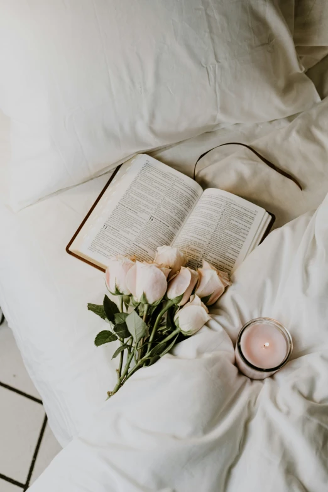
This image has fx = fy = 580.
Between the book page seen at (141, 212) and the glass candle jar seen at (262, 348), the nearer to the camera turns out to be the glass candle jar.
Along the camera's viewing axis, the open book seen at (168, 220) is 87.9 cm out.
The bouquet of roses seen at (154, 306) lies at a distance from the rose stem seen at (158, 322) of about 2.2 cm.
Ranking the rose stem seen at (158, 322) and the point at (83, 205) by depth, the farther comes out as the point at (83, 205).
